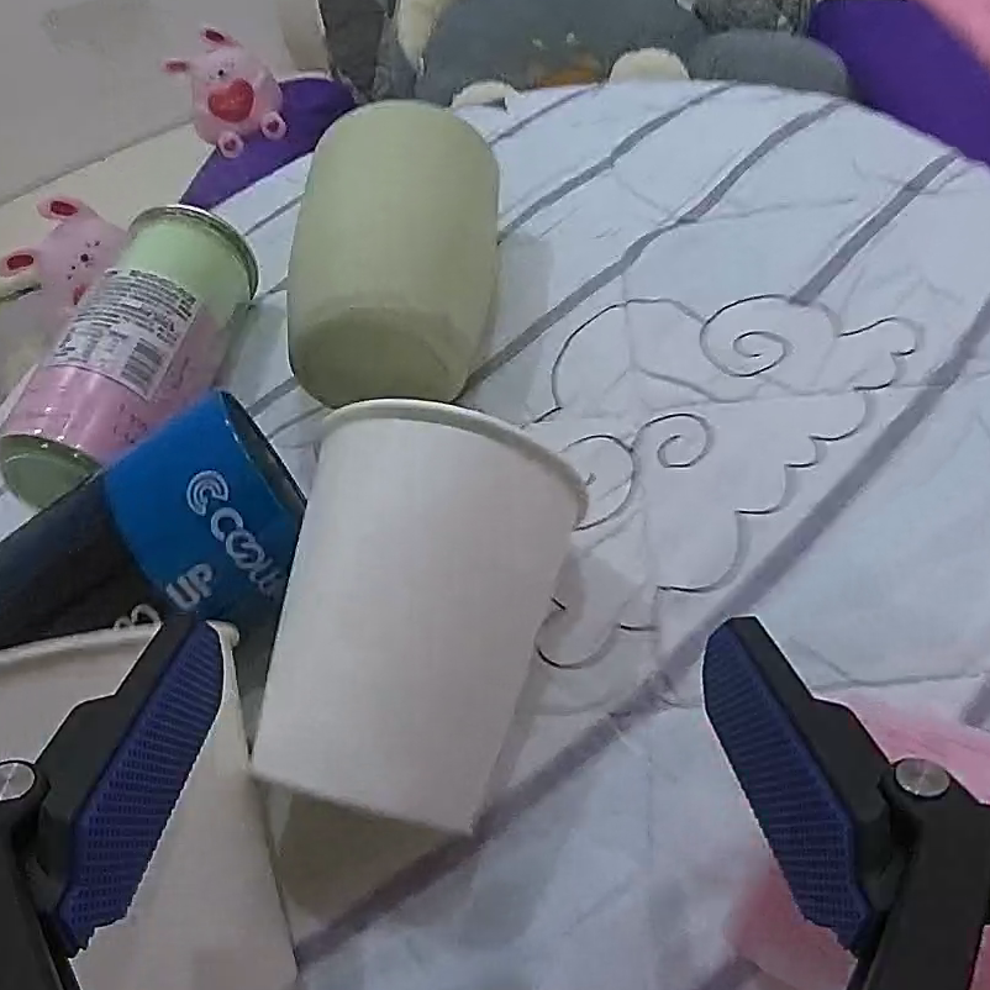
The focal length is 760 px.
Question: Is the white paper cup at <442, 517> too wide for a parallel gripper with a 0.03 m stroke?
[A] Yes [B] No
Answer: A

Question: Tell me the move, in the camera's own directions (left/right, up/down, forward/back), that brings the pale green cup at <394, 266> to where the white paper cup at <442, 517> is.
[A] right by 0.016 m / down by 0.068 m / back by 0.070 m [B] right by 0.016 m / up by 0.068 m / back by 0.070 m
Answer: A

